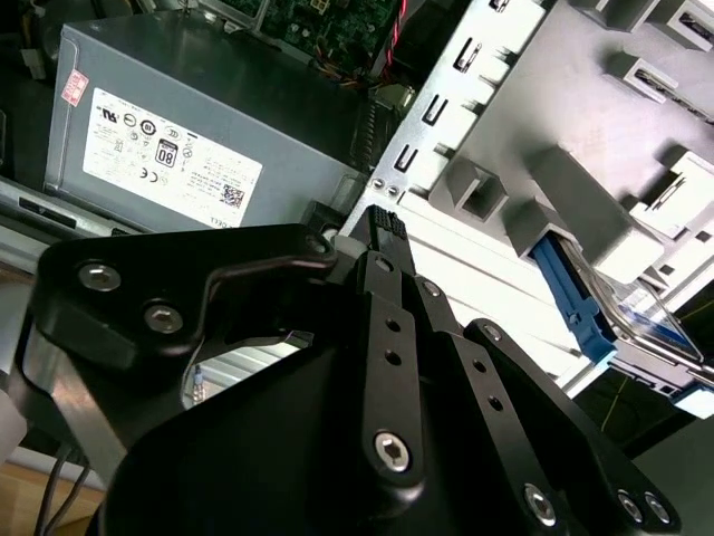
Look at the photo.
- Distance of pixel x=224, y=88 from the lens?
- ~202 mm
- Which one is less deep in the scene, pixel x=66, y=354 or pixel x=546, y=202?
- pixel x=66, y=354
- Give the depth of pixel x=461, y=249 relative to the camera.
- ~403 mm
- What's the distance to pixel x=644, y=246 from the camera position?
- ~228 mm
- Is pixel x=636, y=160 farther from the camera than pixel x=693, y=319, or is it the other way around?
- pixel x=693, y=319
